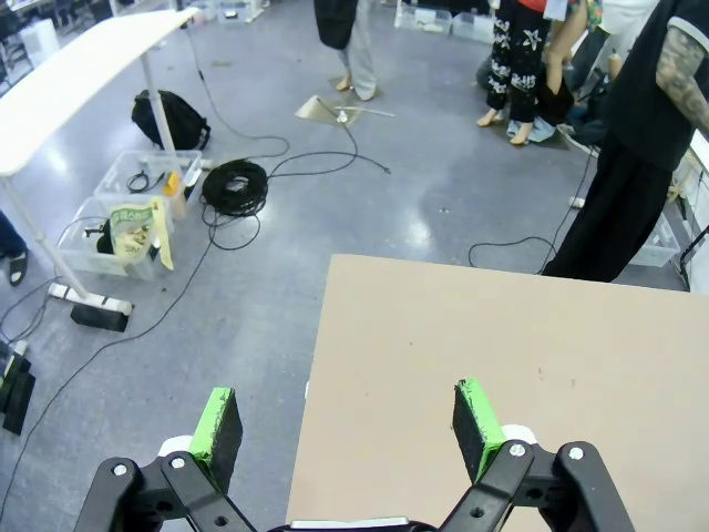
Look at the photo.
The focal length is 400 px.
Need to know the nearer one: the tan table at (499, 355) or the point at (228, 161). Should be the tan table at (499, 355).
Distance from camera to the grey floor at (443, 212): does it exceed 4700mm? no
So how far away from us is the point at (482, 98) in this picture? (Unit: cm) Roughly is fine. Roughly 270cm.
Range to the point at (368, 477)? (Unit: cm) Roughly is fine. 45cm or so.
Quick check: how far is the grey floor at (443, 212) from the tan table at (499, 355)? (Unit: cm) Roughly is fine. I'd say 152cm.
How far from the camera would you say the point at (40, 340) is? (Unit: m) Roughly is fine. 1.60m from the camera.
